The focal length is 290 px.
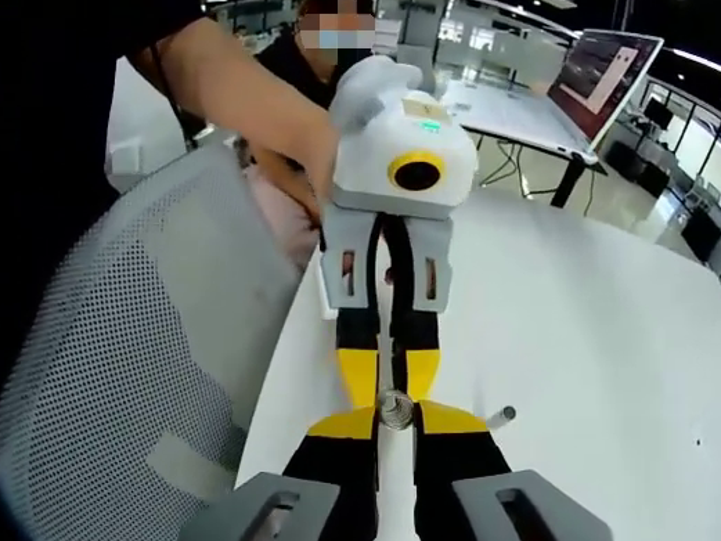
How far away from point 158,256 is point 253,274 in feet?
0.340

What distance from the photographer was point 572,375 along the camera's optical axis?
0.808 feet

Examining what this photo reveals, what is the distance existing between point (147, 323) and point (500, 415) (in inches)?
10.16

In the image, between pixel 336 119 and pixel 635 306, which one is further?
pixel 635 306

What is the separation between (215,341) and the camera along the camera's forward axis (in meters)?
0.217

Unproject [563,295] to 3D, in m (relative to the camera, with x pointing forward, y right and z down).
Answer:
(0.328, 0.275, 0.032)

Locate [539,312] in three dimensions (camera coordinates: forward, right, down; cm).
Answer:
(30.7, 21.6, 5.0)

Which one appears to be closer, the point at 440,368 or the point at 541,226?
the point at 440,368

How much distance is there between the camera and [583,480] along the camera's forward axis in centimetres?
16.3

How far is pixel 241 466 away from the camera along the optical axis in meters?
0.183

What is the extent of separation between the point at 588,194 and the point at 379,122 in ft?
10.561

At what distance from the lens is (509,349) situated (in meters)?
0.271

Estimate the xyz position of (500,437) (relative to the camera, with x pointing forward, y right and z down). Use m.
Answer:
(0.207, 0.121, 0.149)

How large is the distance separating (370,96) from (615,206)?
3475 millimetres

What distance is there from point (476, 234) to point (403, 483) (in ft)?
1.112

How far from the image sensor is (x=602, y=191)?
240.9 centimetres

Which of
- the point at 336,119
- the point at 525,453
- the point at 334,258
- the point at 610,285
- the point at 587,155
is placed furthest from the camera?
the point at 610,285

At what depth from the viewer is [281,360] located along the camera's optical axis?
0.836ft

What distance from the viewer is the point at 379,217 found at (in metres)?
0.176

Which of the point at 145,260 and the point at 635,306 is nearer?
the point at 145,260

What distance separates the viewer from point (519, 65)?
10.845 ft

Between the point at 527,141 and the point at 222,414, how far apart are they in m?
0.492

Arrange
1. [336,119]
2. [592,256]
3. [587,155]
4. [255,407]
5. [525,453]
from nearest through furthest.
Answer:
[336,119] < [525,453] < [255,407] < [587,155] < [592,256]
